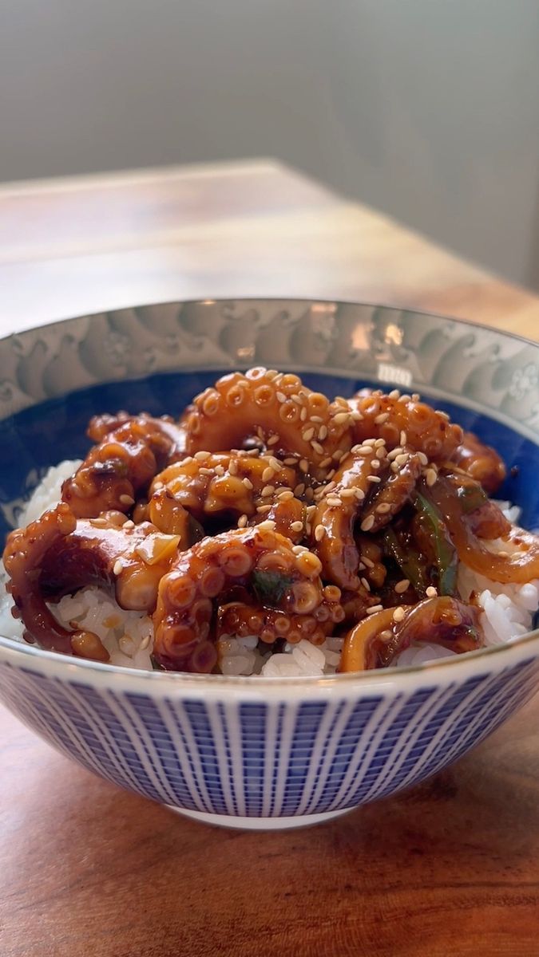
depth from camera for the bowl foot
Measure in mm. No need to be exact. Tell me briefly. I'd estimate 400 mm.
